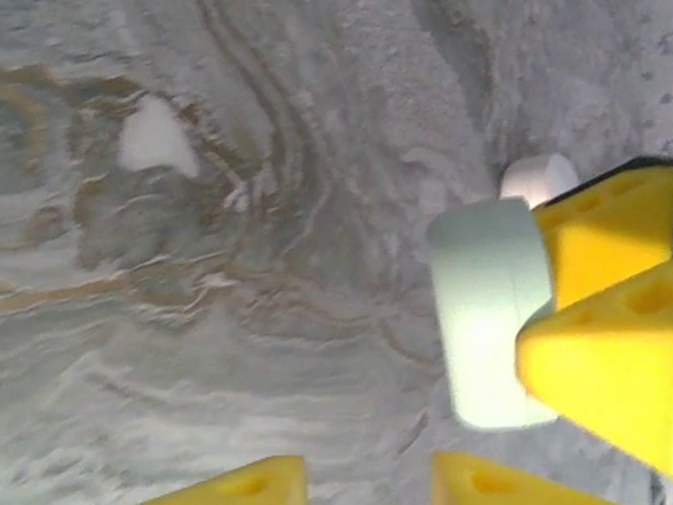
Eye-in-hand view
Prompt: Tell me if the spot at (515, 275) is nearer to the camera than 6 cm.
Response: no

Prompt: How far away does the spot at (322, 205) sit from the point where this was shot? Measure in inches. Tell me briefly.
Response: In this image, the depth of the spot at (322, 205) is roughly 7.6 in.

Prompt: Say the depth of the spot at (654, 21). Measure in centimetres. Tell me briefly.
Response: The camera is separated from the spot at (654, 21) by 67.5 cm.

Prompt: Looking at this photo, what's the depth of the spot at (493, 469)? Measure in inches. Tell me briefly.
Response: Relative to the camera, the spot at (493, 469) sits at a depth of 3.2 in.

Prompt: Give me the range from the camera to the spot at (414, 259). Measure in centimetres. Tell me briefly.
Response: The spot at (414, 259) is at a depth of 23.9 cm.

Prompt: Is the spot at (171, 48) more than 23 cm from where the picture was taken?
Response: no

